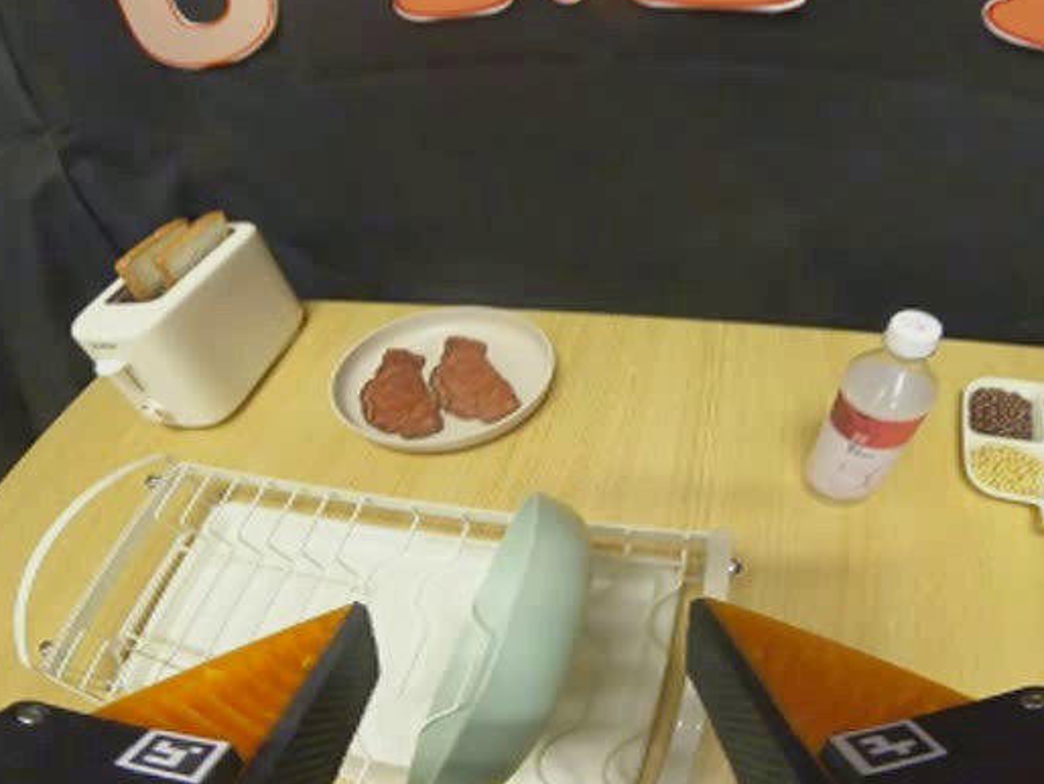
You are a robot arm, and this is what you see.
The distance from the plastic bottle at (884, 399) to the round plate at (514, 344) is 0.329 metres.
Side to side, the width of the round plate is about 0.197 metres.
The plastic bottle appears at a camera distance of 0.333 metres.
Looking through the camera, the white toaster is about 0.528 metres away.
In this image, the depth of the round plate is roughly 0.584 metres.
